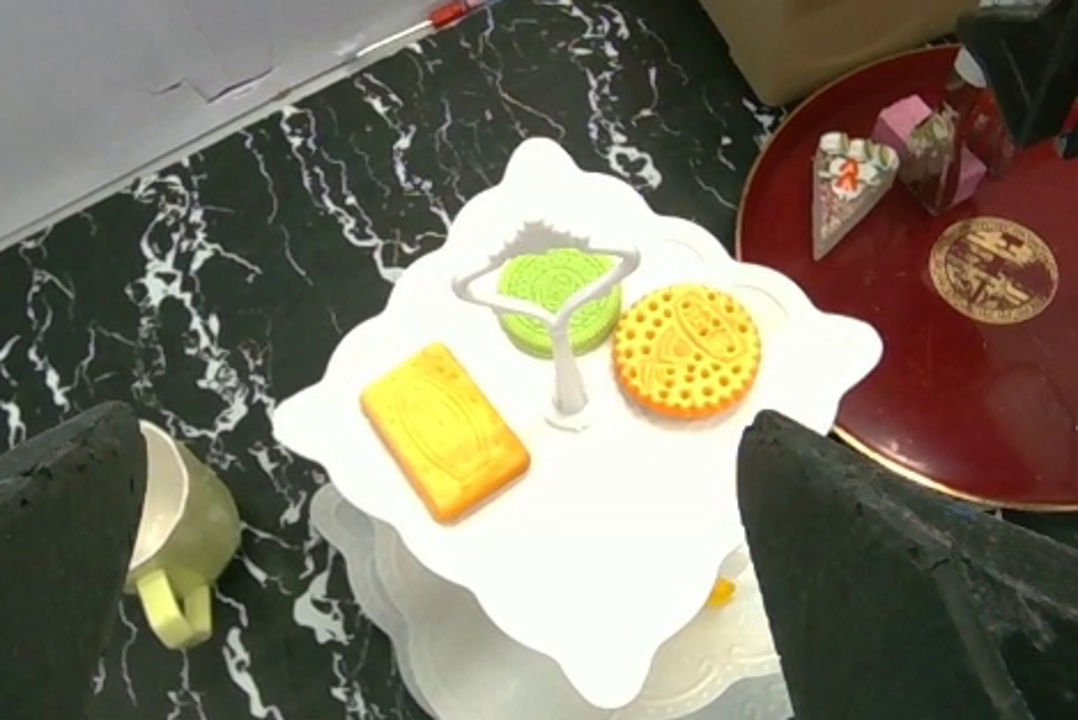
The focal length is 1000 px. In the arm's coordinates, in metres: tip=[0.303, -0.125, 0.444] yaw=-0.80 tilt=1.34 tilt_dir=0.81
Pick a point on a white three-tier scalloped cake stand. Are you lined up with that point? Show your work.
White three-tier scalloped cake stand: at (603, 693)
Spot straight below the gripper: (524, 607)
Error right in the picture ≈ 0.022 m
Error up in the picture ≈ -0.024 m
Picture right, in the arm's axes = (cos(yaw), sin(yaw)) = (cos(-0.80), sin(-0.80)) = (0.697, -0.717)
Picture up, in the arm's axes = (-sin(yaw), cos(yaw)) = (0.717, 0.697)
Move = error right × picture right + error up × picture up = 0.022 × (0.697, -0.717) + (-0.024) × (0.717, 0.697) = (-0.002, -0.033) m
Goal = tip + move = (0.303, -0.125) + (-0.002, -0.033) = (0.301, -0.158) m
Distance to move = √((-0.002)² + (-0.033)²) = 0.033 m
Lined up (within 0.02 m)? 0.033 ≥ 0.02, so no
